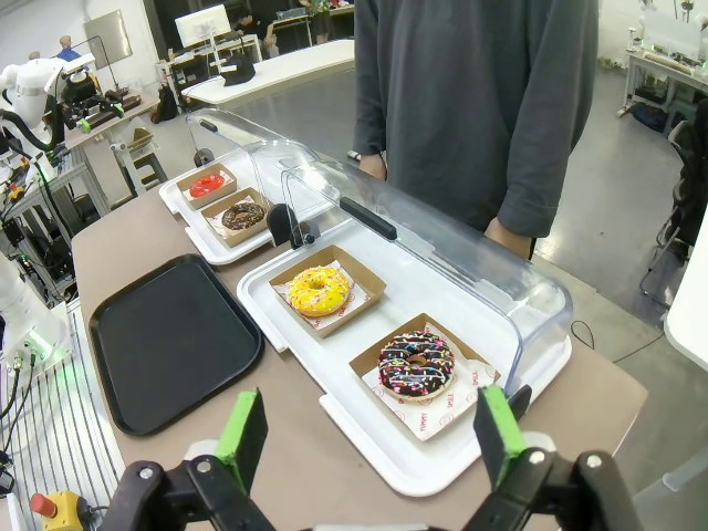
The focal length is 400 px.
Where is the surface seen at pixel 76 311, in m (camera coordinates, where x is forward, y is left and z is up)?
(0.907, 0.761, -0.103)

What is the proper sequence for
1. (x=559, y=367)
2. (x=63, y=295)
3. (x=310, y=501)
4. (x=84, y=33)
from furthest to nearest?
(x=84, y=33) → (x=63, y=295) → (x=559, y=367) → (x=310, y=501)

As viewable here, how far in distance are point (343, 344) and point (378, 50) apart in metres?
0.50

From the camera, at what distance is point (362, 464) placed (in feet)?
1.39

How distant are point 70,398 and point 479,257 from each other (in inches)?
33.80

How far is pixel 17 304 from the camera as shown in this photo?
0.69 meters

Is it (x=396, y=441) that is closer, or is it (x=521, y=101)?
(x=396, y=441)

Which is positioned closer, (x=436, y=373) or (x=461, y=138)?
(x=436, y=373)

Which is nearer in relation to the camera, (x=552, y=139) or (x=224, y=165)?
(x=552, y=139)

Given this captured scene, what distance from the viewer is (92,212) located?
88.34 inches

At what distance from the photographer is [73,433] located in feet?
2.06

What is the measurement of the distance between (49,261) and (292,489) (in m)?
2.60

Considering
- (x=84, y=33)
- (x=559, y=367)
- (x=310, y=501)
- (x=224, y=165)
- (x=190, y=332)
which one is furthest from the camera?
(x=84, y=33)

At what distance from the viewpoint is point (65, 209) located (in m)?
2.05

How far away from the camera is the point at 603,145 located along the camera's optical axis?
98.93 inches

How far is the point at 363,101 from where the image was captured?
2.436 feet

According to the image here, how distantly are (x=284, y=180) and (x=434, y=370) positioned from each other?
1.201 feet

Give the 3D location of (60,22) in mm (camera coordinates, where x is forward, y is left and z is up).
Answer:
(3800, 4303, 3672)

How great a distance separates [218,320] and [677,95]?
3.96 meters

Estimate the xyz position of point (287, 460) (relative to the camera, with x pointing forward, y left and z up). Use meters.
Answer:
(0.438, 0.081, -0.224)

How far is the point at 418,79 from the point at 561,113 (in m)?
0.22

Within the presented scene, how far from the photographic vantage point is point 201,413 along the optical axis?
1.627ft

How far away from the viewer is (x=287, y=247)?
73.7 cm
